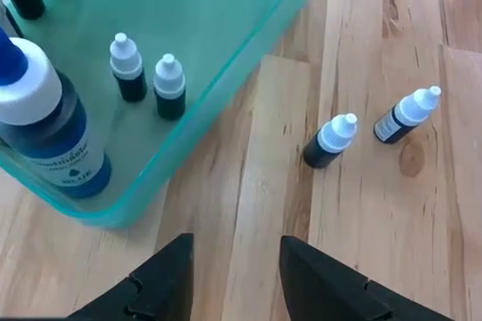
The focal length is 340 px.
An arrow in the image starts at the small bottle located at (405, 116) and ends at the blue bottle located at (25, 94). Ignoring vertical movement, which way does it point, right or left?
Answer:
Left
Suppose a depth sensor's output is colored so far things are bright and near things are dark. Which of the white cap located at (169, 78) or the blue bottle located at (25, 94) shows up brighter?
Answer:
The white cap
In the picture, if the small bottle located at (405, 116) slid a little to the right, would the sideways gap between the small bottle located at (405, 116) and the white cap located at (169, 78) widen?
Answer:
Yes
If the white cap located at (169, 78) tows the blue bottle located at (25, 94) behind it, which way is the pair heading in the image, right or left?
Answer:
Right
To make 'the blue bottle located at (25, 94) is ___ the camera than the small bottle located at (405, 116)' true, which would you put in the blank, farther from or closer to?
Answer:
Closer to
